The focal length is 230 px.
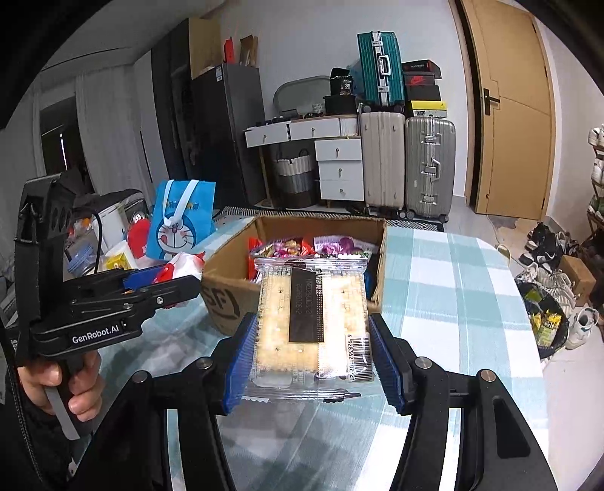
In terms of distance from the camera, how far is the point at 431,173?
1.801 metres

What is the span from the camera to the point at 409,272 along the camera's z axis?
0.399m

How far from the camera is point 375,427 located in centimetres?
18.6

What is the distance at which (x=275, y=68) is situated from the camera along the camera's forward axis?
2218 millimetres

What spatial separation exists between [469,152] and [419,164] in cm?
111.1

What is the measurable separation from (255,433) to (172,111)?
381.0cm

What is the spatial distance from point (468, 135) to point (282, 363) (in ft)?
10.193

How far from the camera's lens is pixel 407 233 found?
1.713 feet

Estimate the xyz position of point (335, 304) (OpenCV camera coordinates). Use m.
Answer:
(0.012, 0.025, 0.130)

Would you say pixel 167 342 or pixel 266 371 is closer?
pixel 266 371

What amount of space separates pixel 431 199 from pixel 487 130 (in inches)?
49.58

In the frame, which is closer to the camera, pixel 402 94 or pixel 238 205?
pixel 402 94

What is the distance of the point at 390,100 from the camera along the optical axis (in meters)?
1.633

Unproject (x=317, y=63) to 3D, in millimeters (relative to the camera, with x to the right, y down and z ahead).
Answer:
(52, -2382, 2044)

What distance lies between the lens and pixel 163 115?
2.484 metres

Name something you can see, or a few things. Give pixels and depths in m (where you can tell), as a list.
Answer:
- box (226, 272)
- packet (181, 264): 0.199 m
- bin (544, 324)
- clear-wrapped cracker pack (313, 317)

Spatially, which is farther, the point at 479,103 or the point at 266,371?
the point at 479,103

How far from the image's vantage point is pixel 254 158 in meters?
2.516
